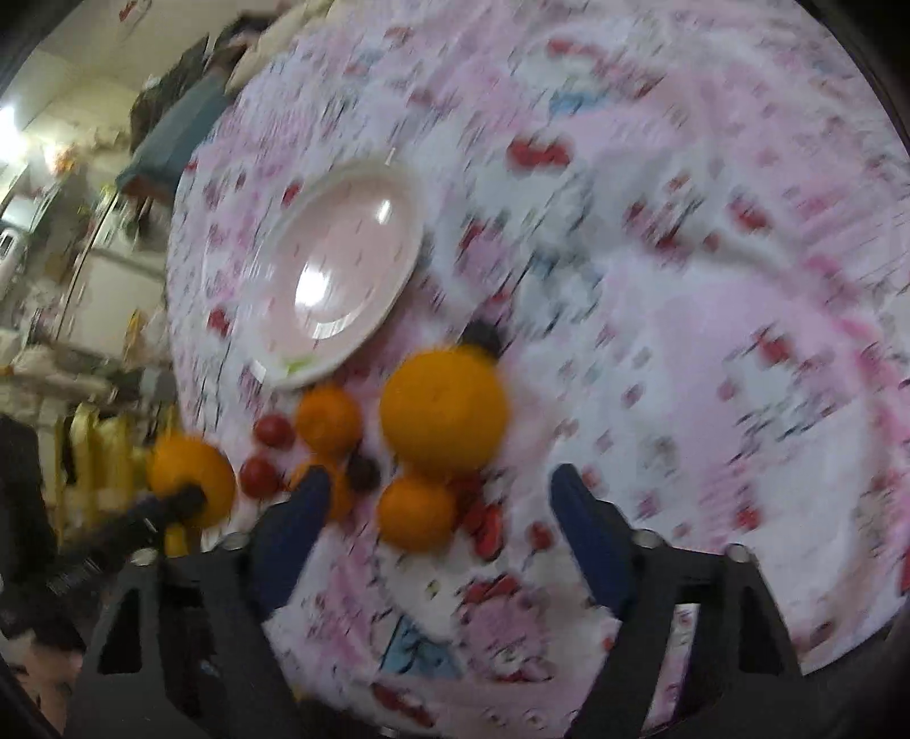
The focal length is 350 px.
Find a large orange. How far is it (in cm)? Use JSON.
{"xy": [443, 406], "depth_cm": 15.0}
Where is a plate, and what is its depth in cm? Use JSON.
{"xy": [336, 262], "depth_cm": 27.1}
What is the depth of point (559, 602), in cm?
12.7
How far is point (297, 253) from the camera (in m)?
0.296
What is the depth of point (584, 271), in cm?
16.9
